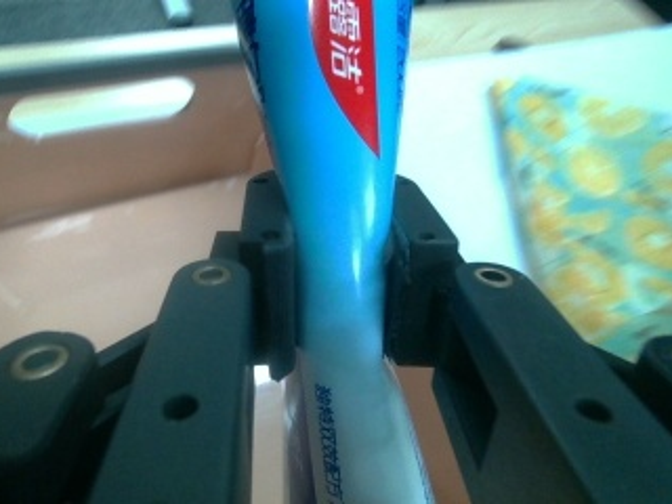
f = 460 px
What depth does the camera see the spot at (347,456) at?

9.3 cm

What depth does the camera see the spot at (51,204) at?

23.3 cm

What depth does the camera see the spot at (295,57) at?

8.9 cm

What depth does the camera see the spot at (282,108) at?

9.3 cm

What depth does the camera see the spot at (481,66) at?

42.6 cm

